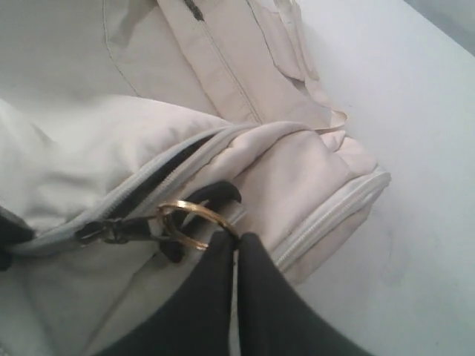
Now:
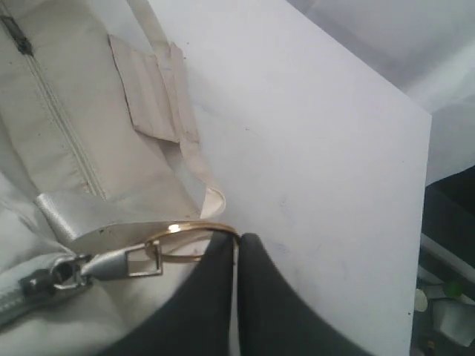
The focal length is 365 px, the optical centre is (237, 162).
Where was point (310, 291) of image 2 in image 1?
[404, 251]
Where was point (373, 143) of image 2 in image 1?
out of view
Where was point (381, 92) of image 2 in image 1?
out of view
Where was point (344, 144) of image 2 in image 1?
[446, 126]
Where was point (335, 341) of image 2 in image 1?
on the gripper
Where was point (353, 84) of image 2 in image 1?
[458, 71]
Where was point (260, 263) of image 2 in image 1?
on the gripper
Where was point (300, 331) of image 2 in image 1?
on the gripper
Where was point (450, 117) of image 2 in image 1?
out of view
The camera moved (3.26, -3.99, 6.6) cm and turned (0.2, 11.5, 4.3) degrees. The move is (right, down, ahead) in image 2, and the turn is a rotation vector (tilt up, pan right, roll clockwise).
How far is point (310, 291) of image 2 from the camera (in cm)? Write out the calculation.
Match in image 1: (404, 251)
Lens distortion: small
With the camera's turn undone = (404, 251) rotated by (-0.2, -11.5, -4.3) degrees = (328, 237)
Shift in y = 237 − 291 = -54 px
Pixels from centre = 237 − 162 = 75 px
Depth = (focal length × move down − pixels from centre × move ahead) / shift = (365 × (-3.99) − 75 × 6.6) / (-54) = (-1456.35 − 495) / (-54) = -1951.35 / (-54) = 36.1 cm
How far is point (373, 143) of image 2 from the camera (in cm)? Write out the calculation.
Match in image 1: out of view, so can't triangulate
Depth ≈ 49.6 cm
